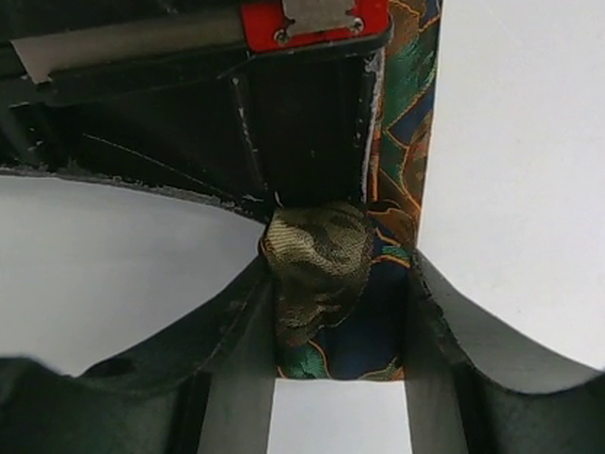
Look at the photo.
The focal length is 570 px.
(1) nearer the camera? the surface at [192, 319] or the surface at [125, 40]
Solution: surface at [125, 40]
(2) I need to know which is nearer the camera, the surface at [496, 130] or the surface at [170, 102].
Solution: surface at [170, 102]
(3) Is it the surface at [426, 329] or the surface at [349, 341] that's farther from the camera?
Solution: surface at [349, 341]
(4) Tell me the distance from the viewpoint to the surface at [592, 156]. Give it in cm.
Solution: 16.1
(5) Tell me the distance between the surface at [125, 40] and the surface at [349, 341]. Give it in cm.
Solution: 8.8
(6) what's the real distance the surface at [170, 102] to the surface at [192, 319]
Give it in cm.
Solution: 3.8
